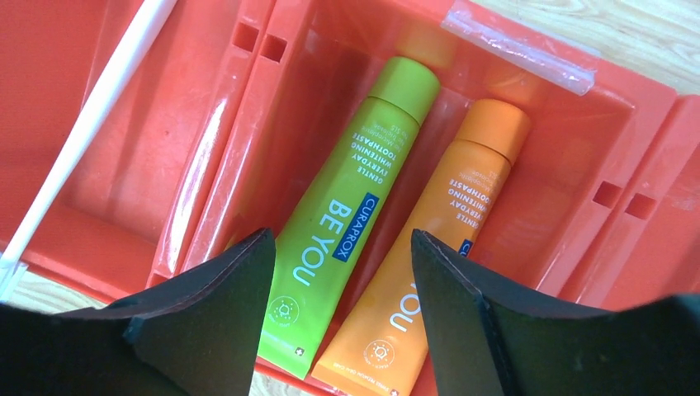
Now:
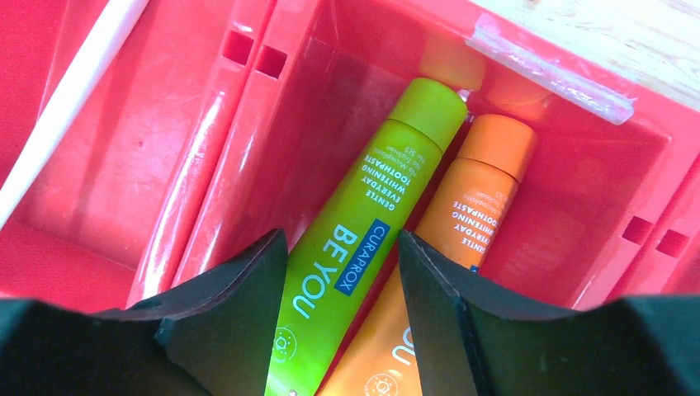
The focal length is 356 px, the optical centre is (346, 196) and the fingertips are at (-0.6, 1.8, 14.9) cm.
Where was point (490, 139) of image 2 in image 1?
[485, 121]
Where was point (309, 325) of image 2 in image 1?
[310, 291]
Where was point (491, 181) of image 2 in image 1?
[485, 161]
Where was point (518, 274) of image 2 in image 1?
[509, 246]
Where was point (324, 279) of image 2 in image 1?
[323, 250]
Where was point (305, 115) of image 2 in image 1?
[311, 102]
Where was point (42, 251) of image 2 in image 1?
[84, 229]
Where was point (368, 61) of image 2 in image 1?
[370, 53]
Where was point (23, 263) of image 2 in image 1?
[68, 239]
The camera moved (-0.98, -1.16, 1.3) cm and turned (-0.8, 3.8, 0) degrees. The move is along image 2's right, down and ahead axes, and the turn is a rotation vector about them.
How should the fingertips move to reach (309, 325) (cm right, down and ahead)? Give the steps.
Same point in image 1: (310, 291)
Lens distortion: small
Without the rotation = (310, 291) rotated by (0.8, -3.8, 0) degrees = (286, 287)
Parallax in y = 287 − 325 = -38 px
Pixels from centre = 287 − 196 = 91 px
Depth = (focal length × move down − pixels from centre × move ahead) ÷ parallax = (356 × (-1.16) − 91 × 1.3) ÷ (-38) = (-412.96 − 118.3) ÷ (-38) = -531.26 ÷ (-38) = 14.0 cm
Right of the camera = (x − centre x) × depth ÷ focal length = (309 − 346) × 14.0 ÷ 356 = -1.5 cm
Down from the camera = (y − centre y) × depth ÷ focal length = (325 − 196) × 14.0 ÷ 356 = 5.1 cm
From the fingertips = (right, down, depth) − fingertips = (-1.5, 5.1, 14.0) − (-0.6, 1.8, 14.9) = (-0.9, 3.3, -0.9) cm
Is that point where the fingertips would close? maybe
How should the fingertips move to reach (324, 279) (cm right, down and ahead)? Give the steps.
Same point in image 1: (323, 250)
Lens distortion: small
Without the rotation = (323, 250) rotated by (0.8, -3.8, 0) degrees = (299, 245)
Parallax in y = 245 − 279 = -34 px
Pixels from centre = 245 − 196 = 49 px
Depth = (focal length × move down − pixels from centre × move ahead) ÷ parallax = (356 × (-1.16) − 49 × 1.3) ÷ (-34) = (-412.96 − 63.7) ÷ (-34) = -476.66 ÷ (-34) = 14.0 cm
Right of the camera = (x − centre x) × depth ÷ focal length = (324 − 346) × 14.0 ÷ 356 = -0.9 cm
Down from the camera = (y − centre y) × depth ÷ focal length = (279 − 196) × 14.0 ÷ 356 = 3.3 cm
From the fingertips = (right, down, depth) − fingertips = (-0.9, 3.3, 14.0) − (-0.6, 1.8, 14.9) = (-0.3, 1.5, -0.9) cm
Is that point where the fingertips would close? yes
